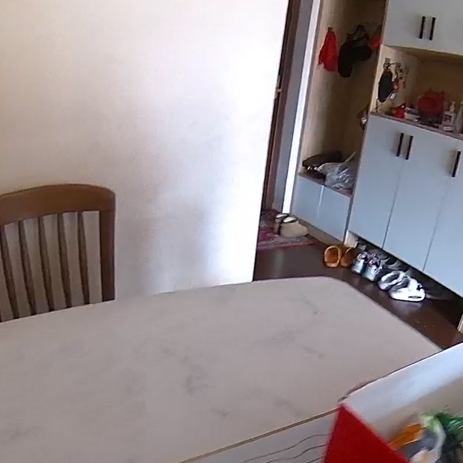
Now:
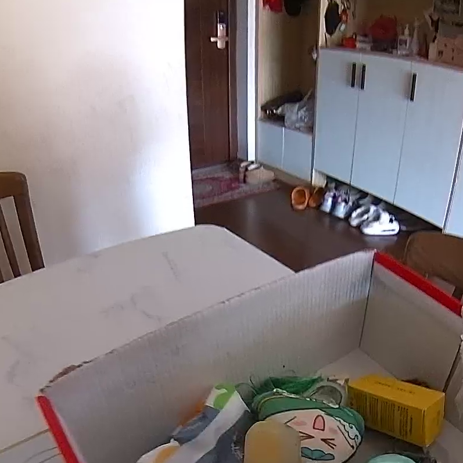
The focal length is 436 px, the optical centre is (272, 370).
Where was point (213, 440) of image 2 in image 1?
[438, 452]
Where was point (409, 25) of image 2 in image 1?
[456, 102]
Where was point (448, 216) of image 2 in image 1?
out of view
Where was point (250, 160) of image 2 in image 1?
[285, 213]
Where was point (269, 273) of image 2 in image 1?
[393, 326]
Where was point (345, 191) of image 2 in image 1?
[376, 255]
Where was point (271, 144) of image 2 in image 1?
[308, 200]
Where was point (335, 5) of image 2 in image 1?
[389, 73]
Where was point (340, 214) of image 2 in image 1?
[370, 276]
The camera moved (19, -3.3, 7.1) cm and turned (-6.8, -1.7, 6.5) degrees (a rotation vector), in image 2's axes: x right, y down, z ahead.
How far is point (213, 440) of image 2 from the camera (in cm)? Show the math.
In image 1: (438, 452)
Lens distortion: too large to triangulate
Estimated depth ≈ 27.2 cm
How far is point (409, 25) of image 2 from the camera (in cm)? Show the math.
In image 1: (456, 102)
Lens distortion: too large to triangulate
Estimated depth ≈ 173.8 cm
